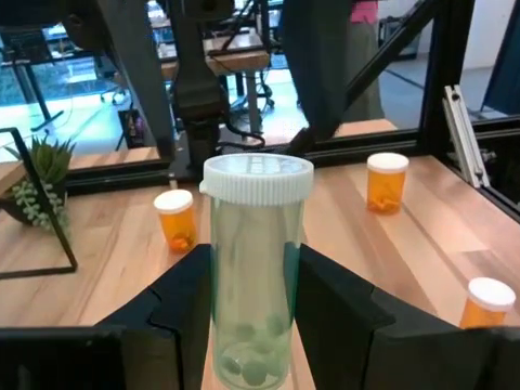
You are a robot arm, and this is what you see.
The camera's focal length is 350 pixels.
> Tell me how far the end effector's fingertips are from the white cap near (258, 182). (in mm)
41 mm.
